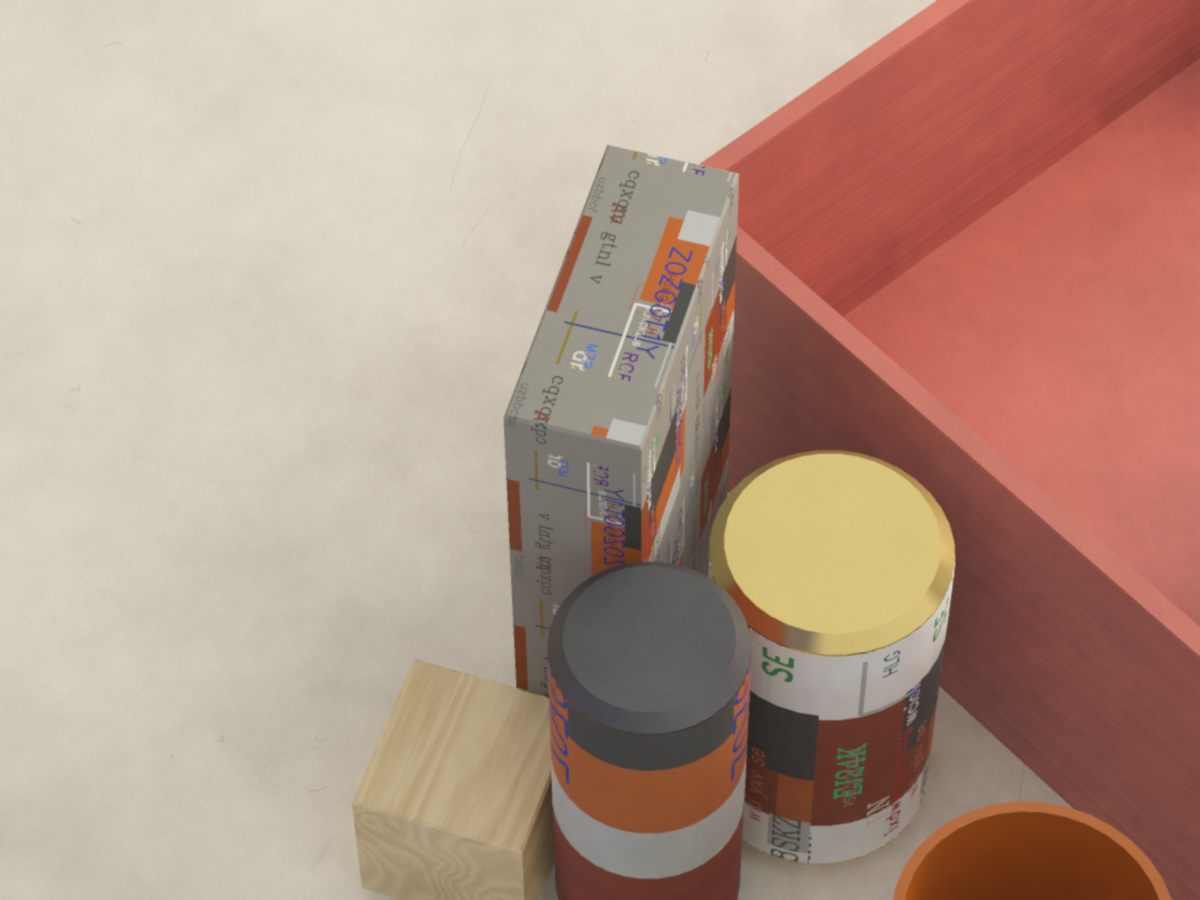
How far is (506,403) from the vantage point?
1.176 m

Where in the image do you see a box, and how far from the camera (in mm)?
(623,392), 955 mm

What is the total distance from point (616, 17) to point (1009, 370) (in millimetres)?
196

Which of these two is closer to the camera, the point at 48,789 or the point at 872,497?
the point at 872,497

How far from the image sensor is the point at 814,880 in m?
1.078

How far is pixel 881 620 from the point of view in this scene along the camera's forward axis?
984 mm

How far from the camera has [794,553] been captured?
0.996 meters

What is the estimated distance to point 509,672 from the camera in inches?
44.05

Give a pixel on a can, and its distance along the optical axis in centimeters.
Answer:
[648, 736], 95.6 centimeters

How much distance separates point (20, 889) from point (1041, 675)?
11.80 inches

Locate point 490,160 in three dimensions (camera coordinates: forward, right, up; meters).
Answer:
(1.234, -0.036, 0.096)

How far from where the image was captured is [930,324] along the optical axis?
1.190 metres

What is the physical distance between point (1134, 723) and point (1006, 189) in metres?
0.245

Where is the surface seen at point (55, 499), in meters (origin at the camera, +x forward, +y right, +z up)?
(1.156, -0.169, -0.015)

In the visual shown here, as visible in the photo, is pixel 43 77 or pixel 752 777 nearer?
pixel 752 777

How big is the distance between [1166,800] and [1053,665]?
0.160ft

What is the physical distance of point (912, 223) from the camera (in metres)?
1.183

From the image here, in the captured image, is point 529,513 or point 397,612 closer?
point 529,513

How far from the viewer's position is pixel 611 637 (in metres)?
0.967
